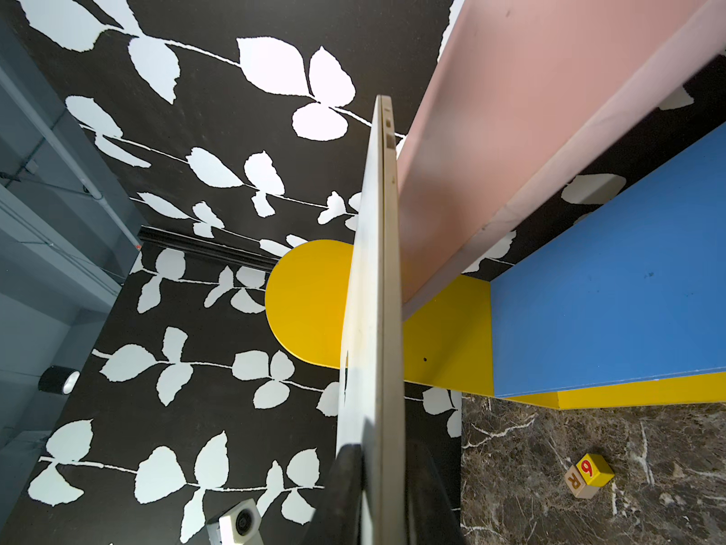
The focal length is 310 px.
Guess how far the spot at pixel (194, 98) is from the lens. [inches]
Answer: roughly 18.6 inches
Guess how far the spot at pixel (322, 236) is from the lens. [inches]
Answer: roughly 29.4 inches
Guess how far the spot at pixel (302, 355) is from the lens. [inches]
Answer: roughly 17.8 inches
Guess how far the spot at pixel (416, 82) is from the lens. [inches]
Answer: roughly 15.3 inches
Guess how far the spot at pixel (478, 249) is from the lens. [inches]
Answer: roughly 5.6 inches
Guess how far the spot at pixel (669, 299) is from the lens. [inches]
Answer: roughly 10.9 inches
